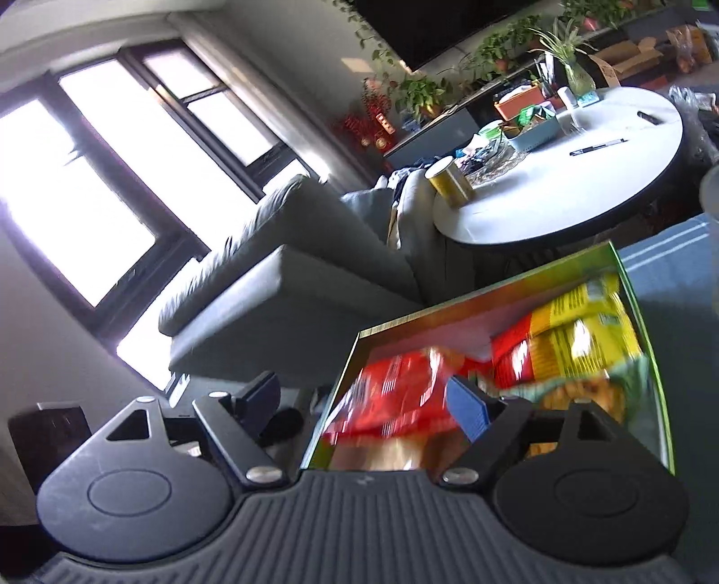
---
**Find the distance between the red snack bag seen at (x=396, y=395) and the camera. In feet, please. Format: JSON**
{"estimate_ft": 0.8}

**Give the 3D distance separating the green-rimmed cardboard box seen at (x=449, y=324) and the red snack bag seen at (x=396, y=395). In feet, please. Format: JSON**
{"estimate_ft": 0.4}

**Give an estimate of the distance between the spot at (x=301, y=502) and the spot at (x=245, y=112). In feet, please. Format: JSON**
{"estimate_ft": 8.0}

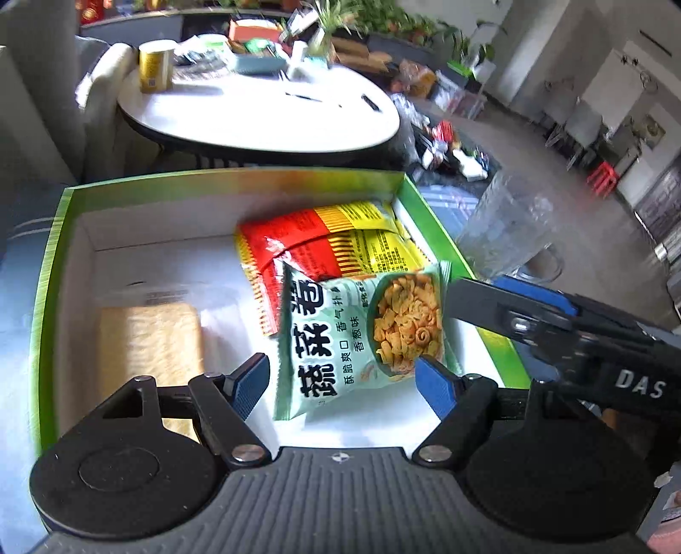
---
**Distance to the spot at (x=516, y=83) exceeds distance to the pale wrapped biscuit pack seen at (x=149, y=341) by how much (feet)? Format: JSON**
{"estimate_ft": 9.2}

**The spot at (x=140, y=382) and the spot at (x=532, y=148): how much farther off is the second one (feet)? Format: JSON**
{"estimate_ft": 8.8}

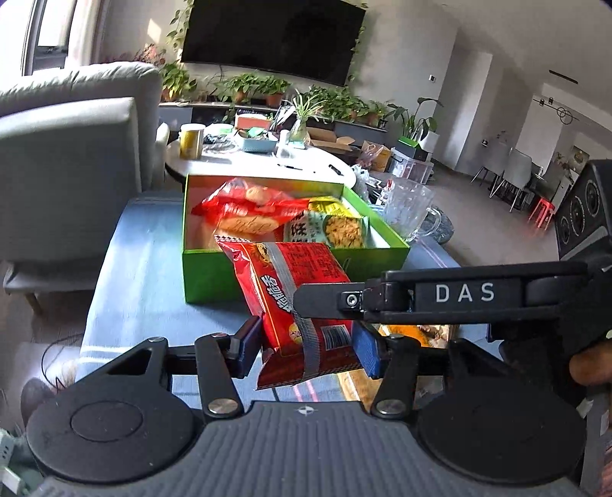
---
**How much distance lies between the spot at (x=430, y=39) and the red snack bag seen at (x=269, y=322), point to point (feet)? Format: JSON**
{"estimate_ft": 12.5}

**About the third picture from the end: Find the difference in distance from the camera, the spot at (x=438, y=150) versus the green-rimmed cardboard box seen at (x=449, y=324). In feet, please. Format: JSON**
{"estimate_ft": 5.7}

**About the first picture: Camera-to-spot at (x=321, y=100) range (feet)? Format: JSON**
{"estimate_ft": 7.2}

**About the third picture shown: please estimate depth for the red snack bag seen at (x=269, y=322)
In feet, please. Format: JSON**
{"estimate_ft": 0.4}

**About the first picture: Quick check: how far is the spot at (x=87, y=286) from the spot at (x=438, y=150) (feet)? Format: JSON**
{"estimate_ft": 7.0}

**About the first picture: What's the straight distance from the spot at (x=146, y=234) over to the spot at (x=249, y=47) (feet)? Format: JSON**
{"estimate_ft": 5.6}

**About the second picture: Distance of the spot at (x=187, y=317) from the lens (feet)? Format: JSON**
{"estimate_ft": 0.6}

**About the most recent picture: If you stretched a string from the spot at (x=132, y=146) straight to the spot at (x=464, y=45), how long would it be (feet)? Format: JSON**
{"estimate_ft": 14.6}

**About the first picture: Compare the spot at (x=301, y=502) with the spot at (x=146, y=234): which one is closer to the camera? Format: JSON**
{"estimate": "spot at (x=301, y=502)"}

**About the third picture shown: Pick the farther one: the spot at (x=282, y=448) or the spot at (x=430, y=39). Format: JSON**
{"estimate": "spot at (x=430, y=39)"}

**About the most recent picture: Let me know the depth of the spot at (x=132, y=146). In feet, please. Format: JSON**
{"estimate_ft": 1.4}

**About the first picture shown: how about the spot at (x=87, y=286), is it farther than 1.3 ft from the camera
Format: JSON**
{"estimate": true}

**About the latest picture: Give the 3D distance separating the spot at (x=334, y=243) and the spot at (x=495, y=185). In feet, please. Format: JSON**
{"estimate_ft": 15.3}

